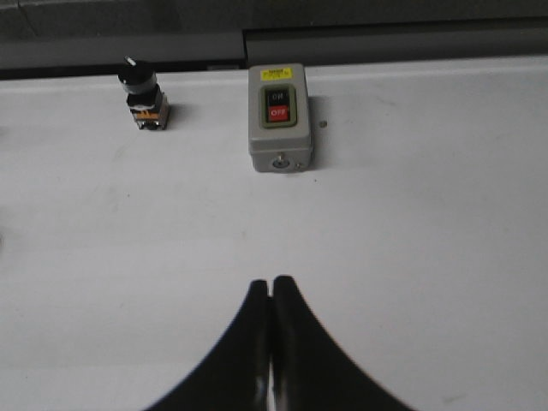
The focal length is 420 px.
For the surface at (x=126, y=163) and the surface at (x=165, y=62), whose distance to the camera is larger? Of the pair the surface at (x=126, y=163) and the surface at (x=165, y=62), the one farther out is the surface at (x=165, y=62).
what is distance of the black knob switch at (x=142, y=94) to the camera The estimated depth of the black knob switch at (x=142, y=94) from the camera is 41.4 cm.
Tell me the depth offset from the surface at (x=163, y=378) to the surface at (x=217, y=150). The depth of the surface at (x=217, y=150) exceeds that of the surface at (x=163, y=378) by 11.9 cm.
